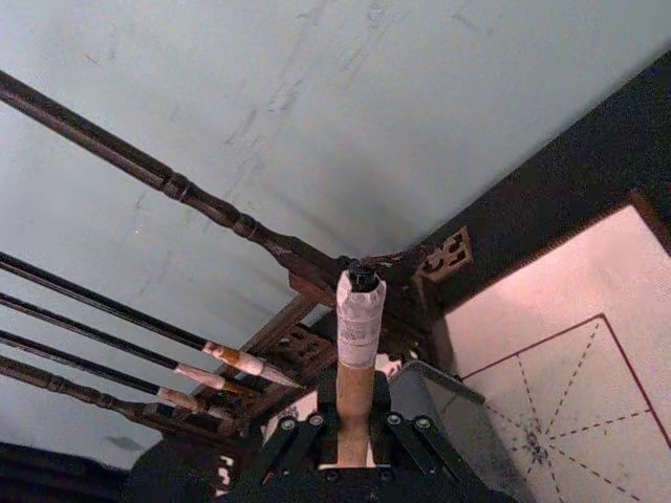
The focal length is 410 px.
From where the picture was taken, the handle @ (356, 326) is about 5 inches away.
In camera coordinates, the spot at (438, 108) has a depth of 11 inches.
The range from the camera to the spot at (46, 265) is 17 inches.
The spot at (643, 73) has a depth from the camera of 10 inches.
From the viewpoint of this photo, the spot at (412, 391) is 8 inches away.
